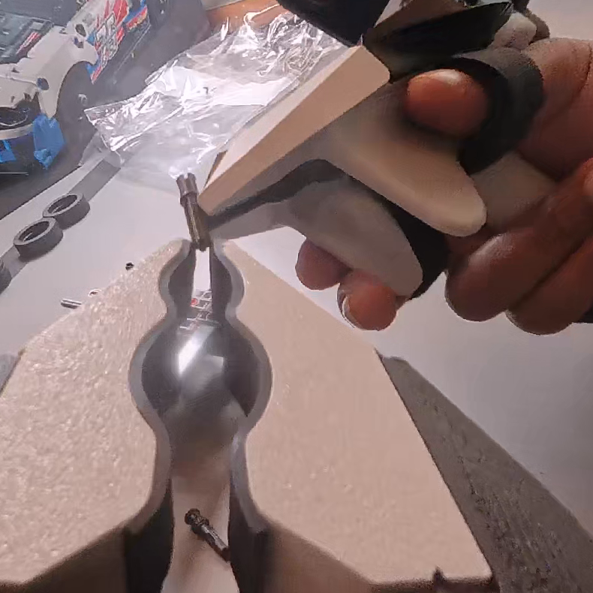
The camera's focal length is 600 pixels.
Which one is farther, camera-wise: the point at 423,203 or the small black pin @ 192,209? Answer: The point at 423,203
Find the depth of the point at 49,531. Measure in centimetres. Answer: Approx. 6.5cm
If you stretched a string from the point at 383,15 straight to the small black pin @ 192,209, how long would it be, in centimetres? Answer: Approx. 15.9cm
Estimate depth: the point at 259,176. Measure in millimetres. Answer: Approx. 151mm
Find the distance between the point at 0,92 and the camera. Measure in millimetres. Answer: Approx. 561mm
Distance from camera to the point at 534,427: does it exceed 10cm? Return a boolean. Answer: True
